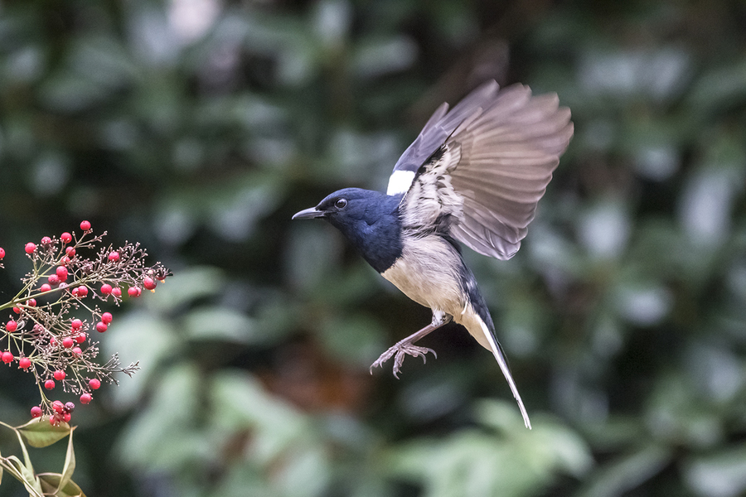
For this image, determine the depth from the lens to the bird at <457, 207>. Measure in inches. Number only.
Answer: 20.9
